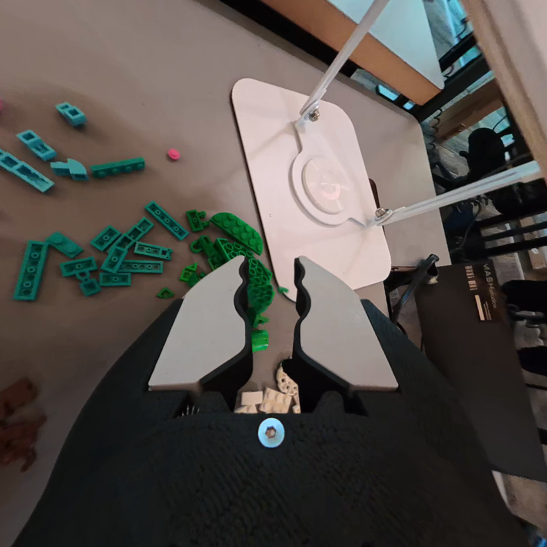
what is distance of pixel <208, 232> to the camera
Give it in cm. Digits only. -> 18.1
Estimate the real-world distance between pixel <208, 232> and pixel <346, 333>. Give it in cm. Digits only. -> 13.8
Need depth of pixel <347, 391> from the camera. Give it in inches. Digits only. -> 2.5
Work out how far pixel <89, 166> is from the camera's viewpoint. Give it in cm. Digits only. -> 14.9
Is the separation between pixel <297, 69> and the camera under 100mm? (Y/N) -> N
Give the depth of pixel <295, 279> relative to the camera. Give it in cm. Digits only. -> 12.7
